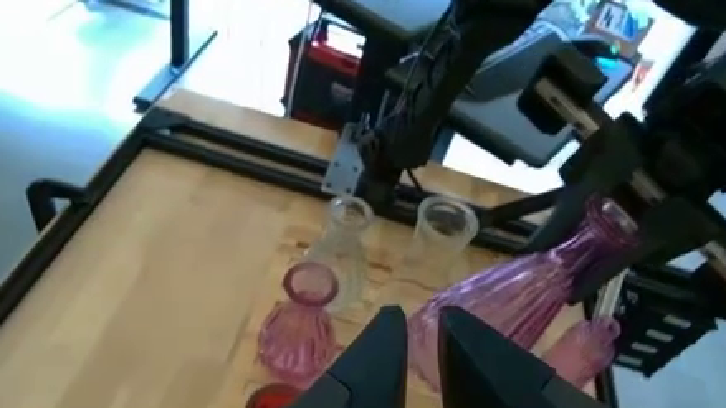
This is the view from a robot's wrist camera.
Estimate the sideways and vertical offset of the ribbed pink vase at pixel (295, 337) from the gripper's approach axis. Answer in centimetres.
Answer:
It's 6.5 centimetres to the left and 15.1 centimetres down in the gripper's frame.
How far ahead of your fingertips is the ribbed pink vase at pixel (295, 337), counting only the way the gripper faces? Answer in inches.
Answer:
Looks like 9.7 inches.
